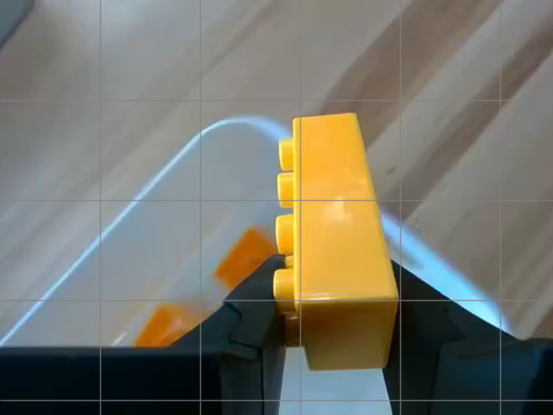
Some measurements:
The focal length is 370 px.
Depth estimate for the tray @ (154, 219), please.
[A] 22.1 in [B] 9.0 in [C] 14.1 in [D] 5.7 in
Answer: [B] 9.0 in
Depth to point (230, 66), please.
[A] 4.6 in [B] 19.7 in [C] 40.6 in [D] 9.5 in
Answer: [D] 9.5 in
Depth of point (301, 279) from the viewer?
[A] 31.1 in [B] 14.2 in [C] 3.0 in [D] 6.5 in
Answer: [C] 3.0 in
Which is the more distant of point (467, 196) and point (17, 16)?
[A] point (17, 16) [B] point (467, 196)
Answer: [A] point (17, 16)
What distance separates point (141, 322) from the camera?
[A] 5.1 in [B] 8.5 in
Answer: [B] 8.5 in
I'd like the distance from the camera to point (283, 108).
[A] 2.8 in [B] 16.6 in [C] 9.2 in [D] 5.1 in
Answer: [C] 9.2 in
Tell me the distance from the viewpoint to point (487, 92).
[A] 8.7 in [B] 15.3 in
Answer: [A] 8.7 in
